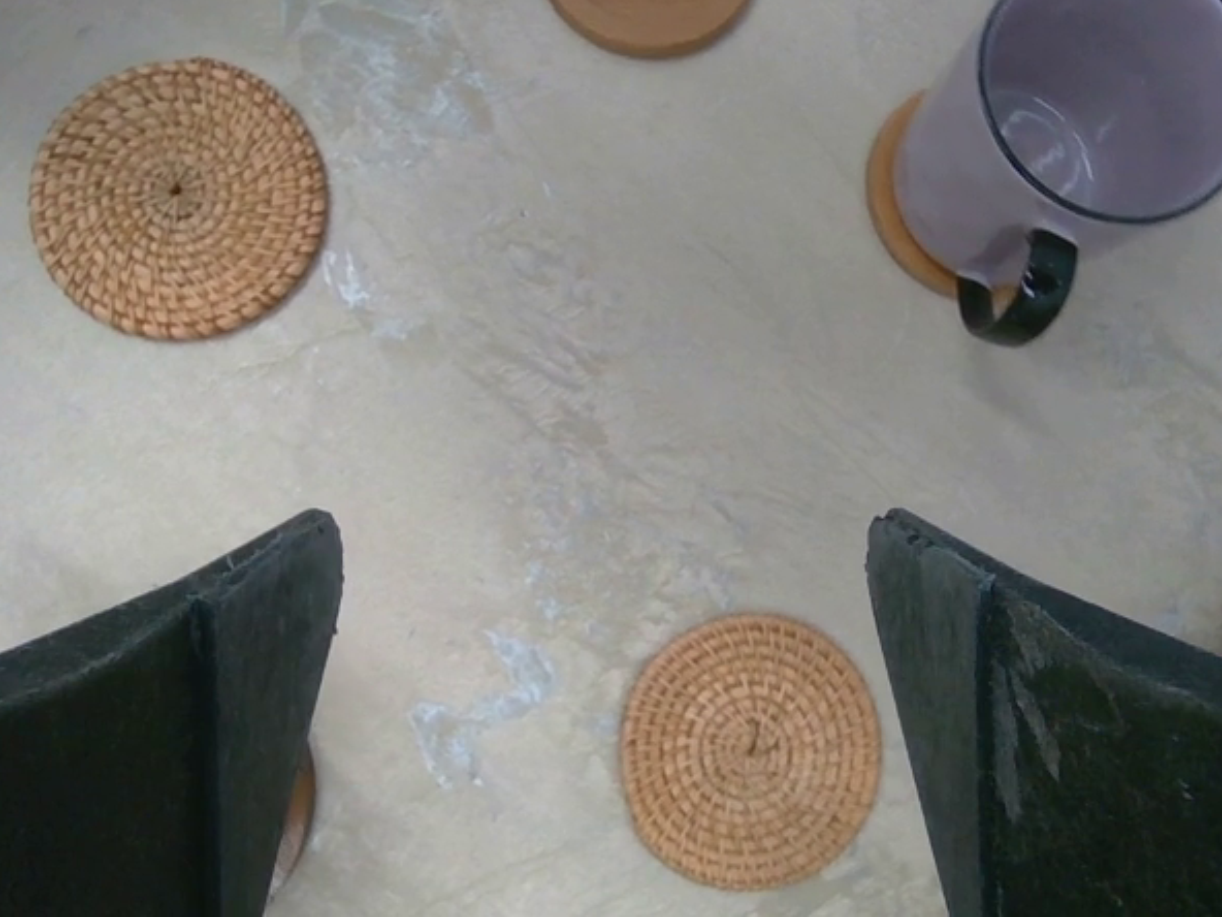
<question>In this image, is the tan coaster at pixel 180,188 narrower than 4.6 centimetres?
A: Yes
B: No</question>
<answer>B</answer>
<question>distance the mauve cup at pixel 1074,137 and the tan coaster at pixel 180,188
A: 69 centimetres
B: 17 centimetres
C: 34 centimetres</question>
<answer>C</answer>
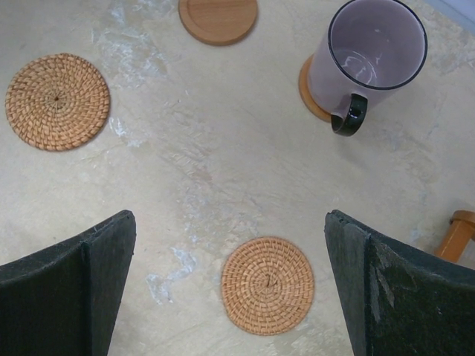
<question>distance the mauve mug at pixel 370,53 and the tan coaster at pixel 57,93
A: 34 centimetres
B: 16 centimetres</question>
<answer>A</answer>
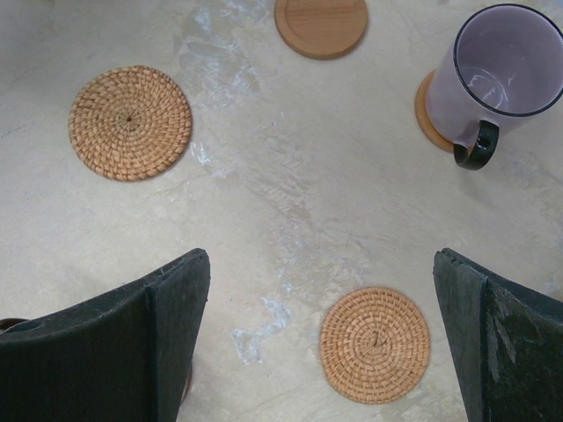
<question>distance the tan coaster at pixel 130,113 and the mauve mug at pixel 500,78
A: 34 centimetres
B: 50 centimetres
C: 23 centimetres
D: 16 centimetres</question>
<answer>A</answer>
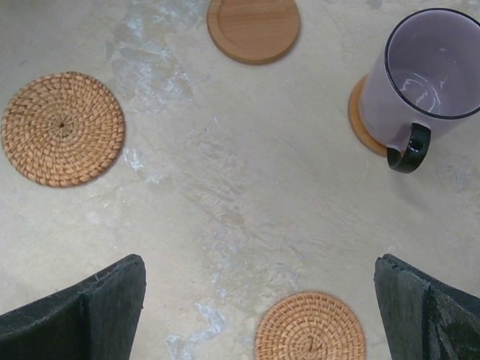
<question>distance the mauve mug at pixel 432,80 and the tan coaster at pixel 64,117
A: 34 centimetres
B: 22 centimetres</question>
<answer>A</answer>
